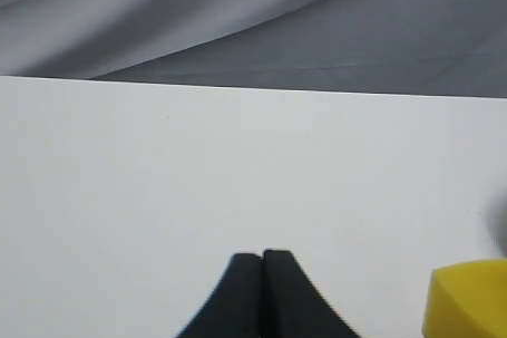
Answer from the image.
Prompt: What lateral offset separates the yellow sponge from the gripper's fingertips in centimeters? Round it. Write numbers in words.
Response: Eleven centimetres right

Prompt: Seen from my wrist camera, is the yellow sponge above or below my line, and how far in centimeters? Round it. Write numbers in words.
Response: Nine centimetres down

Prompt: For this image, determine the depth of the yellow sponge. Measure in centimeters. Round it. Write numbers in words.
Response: Twenty-six centimetres

